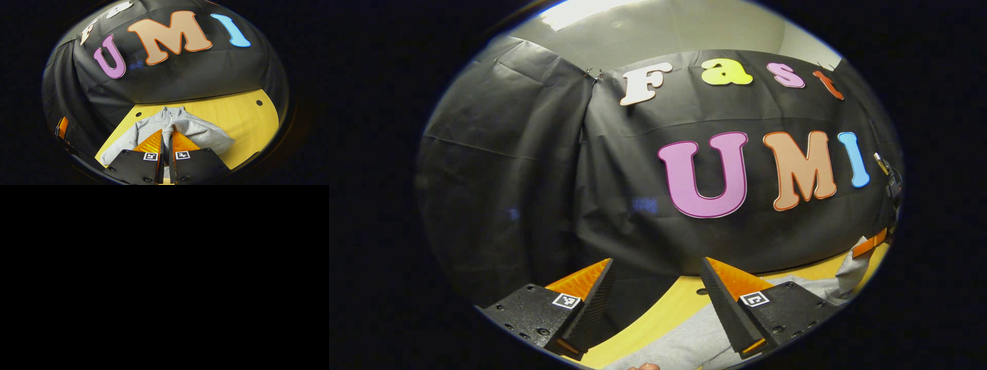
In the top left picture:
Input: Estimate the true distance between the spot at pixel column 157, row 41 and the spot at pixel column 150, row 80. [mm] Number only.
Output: 260
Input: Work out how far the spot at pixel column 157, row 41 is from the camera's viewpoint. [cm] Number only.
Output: 32.0
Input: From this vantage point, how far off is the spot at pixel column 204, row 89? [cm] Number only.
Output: 44.8
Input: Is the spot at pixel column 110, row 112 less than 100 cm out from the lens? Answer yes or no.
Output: yes
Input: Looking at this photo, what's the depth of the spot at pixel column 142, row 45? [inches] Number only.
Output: 13.5
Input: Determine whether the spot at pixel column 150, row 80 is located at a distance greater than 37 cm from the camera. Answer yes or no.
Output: yes
